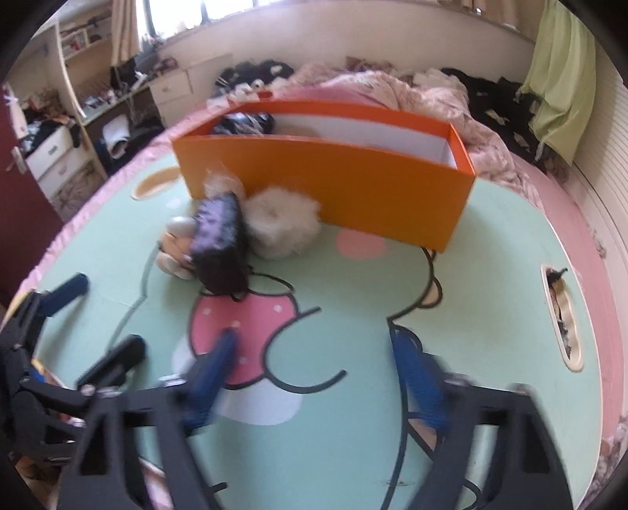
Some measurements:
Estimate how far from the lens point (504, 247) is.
Close to 6.5 inches.

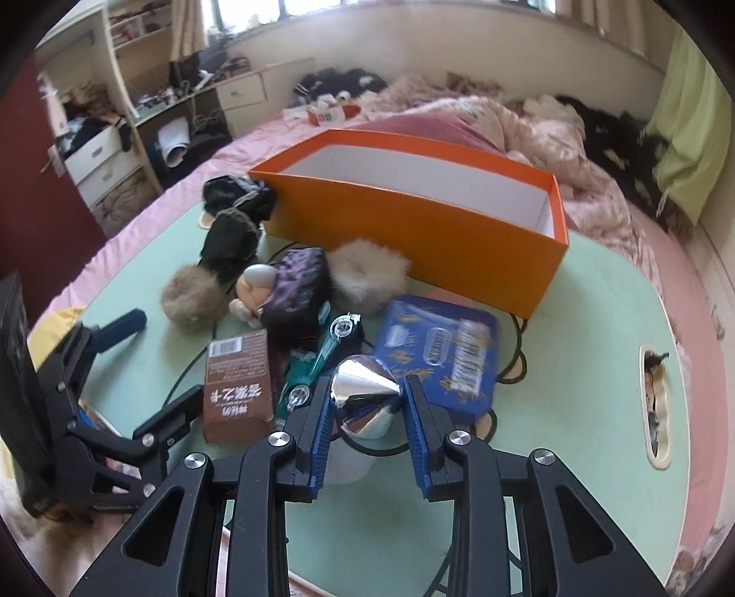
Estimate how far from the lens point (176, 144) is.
Close to 46.2 inches.

